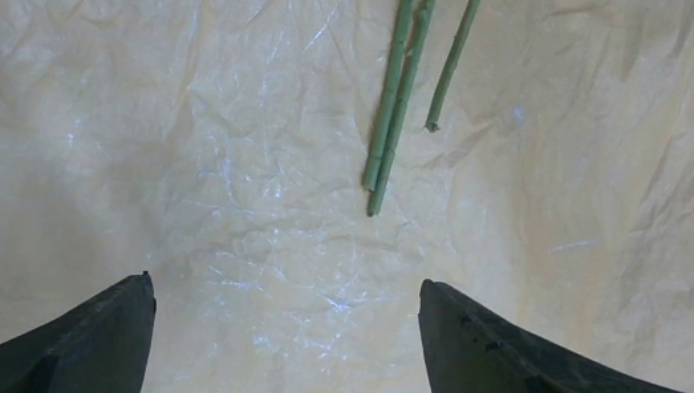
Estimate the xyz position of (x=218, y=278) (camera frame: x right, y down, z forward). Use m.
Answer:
(-0.052, 0.033, 0.226)

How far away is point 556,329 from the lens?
32.7 centimetres

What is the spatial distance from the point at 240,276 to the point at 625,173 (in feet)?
0.757

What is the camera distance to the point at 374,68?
0.260m

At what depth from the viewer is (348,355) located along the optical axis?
0.854 feet

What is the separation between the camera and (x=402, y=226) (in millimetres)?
273

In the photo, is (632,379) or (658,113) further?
(658,113)

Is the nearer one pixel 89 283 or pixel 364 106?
pixel 89 283

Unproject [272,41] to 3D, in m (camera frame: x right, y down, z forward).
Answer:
(-0.030, -0.062, 0.232)

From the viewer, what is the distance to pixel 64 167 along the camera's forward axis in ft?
0.634

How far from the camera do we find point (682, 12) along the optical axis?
341 mm

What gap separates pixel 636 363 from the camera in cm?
35.0

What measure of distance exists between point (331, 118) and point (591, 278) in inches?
7.38

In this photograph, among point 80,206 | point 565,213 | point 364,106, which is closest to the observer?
point 80,206

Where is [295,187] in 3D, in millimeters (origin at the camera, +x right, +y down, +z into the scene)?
(-23, -4, 243)

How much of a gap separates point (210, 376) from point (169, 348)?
0.86 inches

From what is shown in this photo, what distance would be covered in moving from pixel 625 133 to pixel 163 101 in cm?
25.5

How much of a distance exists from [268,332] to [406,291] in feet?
0.238

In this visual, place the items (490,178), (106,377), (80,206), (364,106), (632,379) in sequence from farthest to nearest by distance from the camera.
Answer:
(490,178)
(364,106)
(80,206)
(106,377)
(632,379)

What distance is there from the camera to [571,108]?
0.318 metres

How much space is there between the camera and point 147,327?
14.1cm

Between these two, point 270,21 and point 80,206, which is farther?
point 270,21

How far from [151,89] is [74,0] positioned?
39mm
